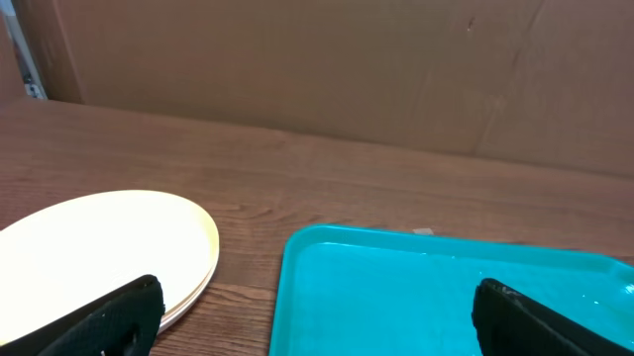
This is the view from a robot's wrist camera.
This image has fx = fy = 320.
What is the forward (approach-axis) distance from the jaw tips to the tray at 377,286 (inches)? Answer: 6.6 inches.
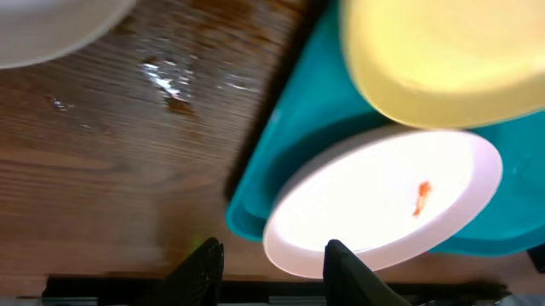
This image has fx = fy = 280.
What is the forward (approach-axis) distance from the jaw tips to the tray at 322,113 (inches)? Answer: 3.6 inches.
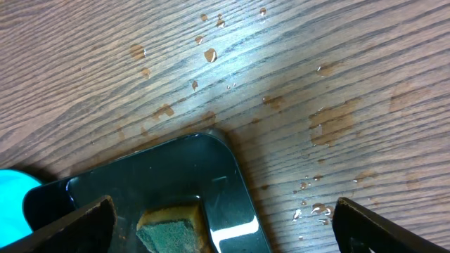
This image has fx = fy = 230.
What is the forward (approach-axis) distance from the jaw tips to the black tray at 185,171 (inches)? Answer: 3.8 inches.
